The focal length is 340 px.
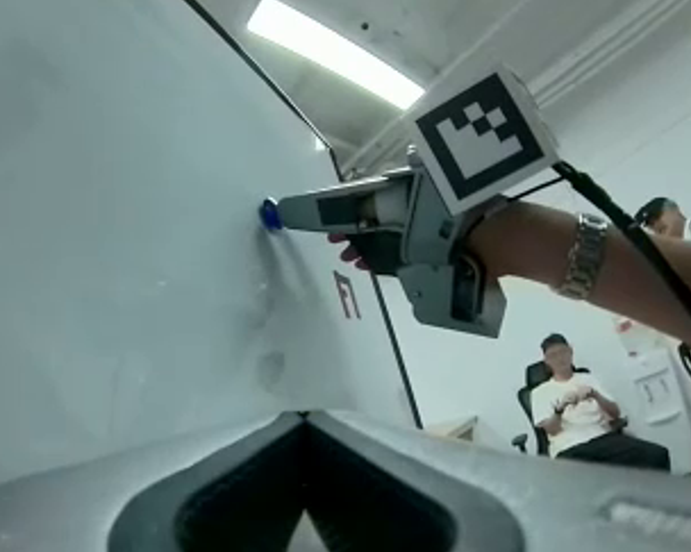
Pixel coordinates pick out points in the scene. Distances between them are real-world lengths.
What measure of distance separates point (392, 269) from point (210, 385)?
0.564 feet

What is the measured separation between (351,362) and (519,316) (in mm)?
2951

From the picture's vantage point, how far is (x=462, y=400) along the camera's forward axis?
3.12m

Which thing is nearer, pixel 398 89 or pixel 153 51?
pixel 153 51

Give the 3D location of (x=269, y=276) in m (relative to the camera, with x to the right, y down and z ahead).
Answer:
(-0.054, 0.001, 0.242)

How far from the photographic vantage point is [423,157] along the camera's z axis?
0.18m

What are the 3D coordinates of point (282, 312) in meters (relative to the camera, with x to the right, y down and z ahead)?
(-0.044, 0.026, 0.240)

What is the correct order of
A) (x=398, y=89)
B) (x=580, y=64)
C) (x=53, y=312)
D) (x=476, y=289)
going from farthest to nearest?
(x=580, y=64) → (x=398, y=89) → (x=476, y=289) → (x=53, y=312)

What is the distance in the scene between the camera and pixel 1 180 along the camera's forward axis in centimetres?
8.2

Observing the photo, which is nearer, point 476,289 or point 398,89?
point 476,289

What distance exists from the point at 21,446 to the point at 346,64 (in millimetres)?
1940

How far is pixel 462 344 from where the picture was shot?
10.377 feet

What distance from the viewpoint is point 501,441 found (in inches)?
112.91

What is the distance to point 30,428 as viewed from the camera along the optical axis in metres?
0.07

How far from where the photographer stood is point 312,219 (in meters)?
0.25

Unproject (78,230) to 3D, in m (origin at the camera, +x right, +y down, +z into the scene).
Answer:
(-0.106, -0.016, 0.111)

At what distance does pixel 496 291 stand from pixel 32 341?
255mm

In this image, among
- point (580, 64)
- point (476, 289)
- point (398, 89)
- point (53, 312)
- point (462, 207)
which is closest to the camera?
point (53, 312)

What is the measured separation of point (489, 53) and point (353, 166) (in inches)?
58.70

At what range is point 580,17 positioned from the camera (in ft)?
6.54

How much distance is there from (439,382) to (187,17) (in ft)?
11.25

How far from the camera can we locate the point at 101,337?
0.352ft

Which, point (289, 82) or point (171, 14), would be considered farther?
point (289, 82)
